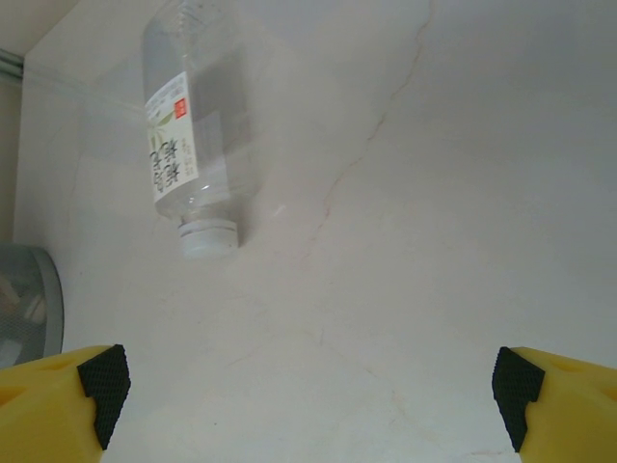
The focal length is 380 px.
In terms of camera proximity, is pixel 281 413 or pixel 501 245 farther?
pixel 281 413

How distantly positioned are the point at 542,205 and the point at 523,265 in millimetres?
29

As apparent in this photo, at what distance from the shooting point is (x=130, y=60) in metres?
0.408

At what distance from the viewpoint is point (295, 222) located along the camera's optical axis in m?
0.256

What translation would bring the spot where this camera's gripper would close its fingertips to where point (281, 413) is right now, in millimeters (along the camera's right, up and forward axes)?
(-17, -85, 153)

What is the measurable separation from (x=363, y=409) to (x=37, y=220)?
20.24 inches

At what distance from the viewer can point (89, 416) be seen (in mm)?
80

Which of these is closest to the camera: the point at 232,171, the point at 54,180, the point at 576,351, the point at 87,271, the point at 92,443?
the point at 92,443

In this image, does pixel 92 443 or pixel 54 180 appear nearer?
pixel 92 443

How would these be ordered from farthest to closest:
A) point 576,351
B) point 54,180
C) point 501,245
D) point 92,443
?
point 54,180 → point 501,245 → point 576,351 → point 92,443

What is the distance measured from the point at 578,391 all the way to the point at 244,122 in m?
0.272

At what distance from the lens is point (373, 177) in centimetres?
22.6

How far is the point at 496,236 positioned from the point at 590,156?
5.2cm

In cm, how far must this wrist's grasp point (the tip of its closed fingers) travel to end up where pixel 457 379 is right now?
12.6

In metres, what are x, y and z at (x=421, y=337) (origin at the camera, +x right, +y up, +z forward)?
(0.061, -0.056, 0.200)

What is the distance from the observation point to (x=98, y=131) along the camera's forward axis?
43.5cm

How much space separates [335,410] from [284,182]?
15.0 cm

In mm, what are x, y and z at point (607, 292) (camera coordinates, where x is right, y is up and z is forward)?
(126, -26, 157)

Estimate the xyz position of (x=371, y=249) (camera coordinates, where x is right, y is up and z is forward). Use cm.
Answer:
(3.8, -1.0, 22.2)

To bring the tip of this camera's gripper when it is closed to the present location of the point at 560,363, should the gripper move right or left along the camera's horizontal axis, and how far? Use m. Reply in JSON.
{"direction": "right", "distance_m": 0.054}

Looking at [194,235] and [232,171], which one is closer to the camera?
[194,235]

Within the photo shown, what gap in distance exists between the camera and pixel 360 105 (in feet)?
0.776

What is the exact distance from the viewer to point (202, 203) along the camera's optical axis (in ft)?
0.857

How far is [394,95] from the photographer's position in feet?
0.732

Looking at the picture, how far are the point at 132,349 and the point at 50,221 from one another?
0.252m

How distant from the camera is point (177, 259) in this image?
32.6 cm

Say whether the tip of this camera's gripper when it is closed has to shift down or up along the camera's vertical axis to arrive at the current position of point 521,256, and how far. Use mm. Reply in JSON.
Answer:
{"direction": "up", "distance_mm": 22}
